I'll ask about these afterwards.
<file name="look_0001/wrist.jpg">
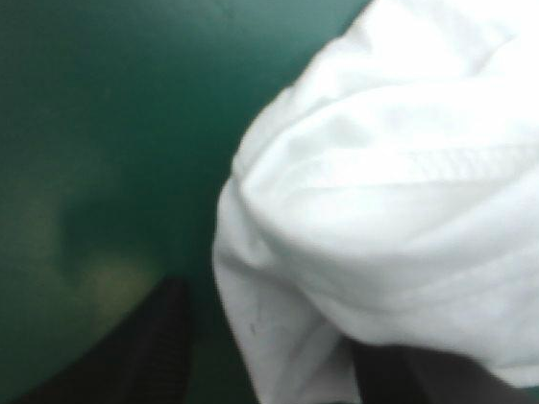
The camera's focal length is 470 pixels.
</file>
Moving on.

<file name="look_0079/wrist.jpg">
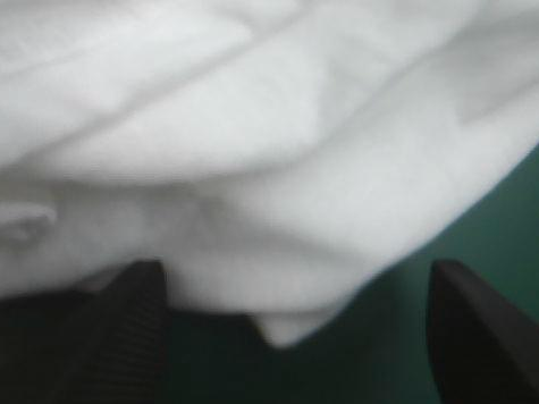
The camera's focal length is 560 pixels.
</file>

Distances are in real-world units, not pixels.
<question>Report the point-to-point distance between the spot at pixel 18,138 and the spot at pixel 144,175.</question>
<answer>Roughly 2.5 centimeters.</answer>
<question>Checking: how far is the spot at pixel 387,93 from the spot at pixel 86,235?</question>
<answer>Roughly 7.6 centimeters.</answer>
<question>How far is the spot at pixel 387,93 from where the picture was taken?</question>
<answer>Roughly 13.5 centimeters.</answer>
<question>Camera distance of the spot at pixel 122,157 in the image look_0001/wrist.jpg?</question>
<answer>Roughly 10.7 centimeters.</answer>
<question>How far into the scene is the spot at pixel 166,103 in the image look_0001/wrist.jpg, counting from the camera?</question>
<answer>Roughly 10.3 centimeters.</answer>
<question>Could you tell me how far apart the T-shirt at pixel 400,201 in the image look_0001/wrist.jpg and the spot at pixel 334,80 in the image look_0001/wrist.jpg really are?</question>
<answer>Roughly 2.5 centimeters.</answer>
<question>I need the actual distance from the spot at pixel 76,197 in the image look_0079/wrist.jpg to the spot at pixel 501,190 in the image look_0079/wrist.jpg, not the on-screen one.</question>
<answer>Roughly 10.3 centimeters.</answer>
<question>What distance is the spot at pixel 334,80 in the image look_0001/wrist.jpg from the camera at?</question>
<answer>Roughly 8.4 centimeters.</answer>
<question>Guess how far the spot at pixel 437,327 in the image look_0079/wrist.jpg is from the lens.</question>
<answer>Roughly 11.3 centimeters.</answer>
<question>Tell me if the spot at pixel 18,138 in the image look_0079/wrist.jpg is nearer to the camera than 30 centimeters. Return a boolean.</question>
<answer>True</answer>
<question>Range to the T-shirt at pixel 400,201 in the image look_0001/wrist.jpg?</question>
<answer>Roughly 7.6 centimeters.</answer>
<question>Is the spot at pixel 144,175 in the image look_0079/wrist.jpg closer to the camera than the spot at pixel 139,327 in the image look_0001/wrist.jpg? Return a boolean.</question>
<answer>False</answer>
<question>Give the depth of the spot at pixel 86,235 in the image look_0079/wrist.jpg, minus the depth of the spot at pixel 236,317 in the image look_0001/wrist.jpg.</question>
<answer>2.2 centimeters.</answer>
